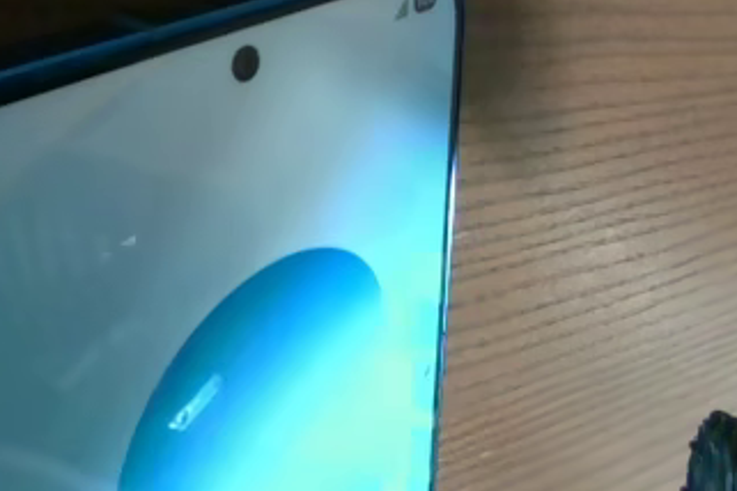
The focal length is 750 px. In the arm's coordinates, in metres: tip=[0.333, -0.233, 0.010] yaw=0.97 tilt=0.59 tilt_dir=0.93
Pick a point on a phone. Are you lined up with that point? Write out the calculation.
Phone: pixel (102, 242)
Where the gripper would land: (344, 420)
Error right in the image ~ -0.027 m
Error up in the image ~ 0.039 m
Image right, in the arm's axes = (cos(yaw), sin(yaw)) = (cos(0.97), sin(0.97)) = (0.565, 0.825)
Image up, in the arm's axes = (-sin(yaw), cos(yaw)) = (-0.825, 0.565)
Move = error right * image right + error up * image up = -0.027 * (0.565, 0.825) + 0.039 * (-0.825, 0.565) = (-0.047, 0.000) m
Target = tip + move = (0.333, -0.233) + (-0.047, 0.000) = (0.286, -0.233) m
Distance to move = sqrt((-0.047)**2 + 0.000**2) = 0.047 m
Lined up (within 0.02 m)? 0.047 >= 0.02, so no
